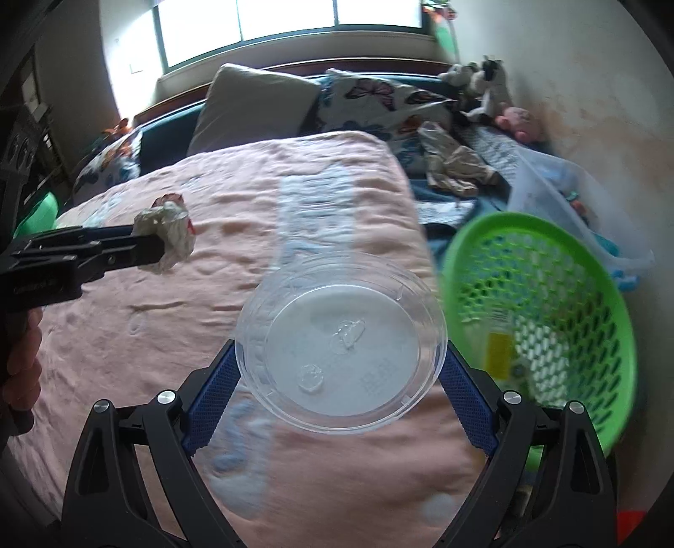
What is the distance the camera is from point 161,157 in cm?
100.3

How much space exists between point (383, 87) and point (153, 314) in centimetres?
111.6

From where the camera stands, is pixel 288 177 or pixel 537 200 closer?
pixel 288 177

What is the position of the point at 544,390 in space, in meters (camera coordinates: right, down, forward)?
(0.295, 0.170, 0.257)

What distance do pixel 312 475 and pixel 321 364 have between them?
0.08 metres

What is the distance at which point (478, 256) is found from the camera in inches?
9.45

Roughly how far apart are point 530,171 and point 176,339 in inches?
28.78

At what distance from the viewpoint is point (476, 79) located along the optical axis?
0.78 m

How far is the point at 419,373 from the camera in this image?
10.8 cm

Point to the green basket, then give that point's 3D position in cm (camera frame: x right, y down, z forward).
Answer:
[548,304], at (29.0, 4.4, 27.2)

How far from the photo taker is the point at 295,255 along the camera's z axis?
0.24m

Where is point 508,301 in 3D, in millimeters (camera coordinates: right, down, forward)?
(241, 42, 311)

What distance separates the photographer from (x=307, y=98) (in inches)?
35.93

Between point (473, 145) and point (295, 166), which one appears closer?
point (295, 166)

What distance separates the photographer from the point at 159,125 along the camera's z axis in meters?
0.94

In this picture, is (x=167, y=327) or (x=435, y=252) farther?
(x=435, y=252)

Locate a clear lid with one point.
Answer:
(341,342)

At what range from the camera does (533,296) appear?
28.7 cm

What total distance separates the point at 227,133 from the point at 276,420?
1.12 m
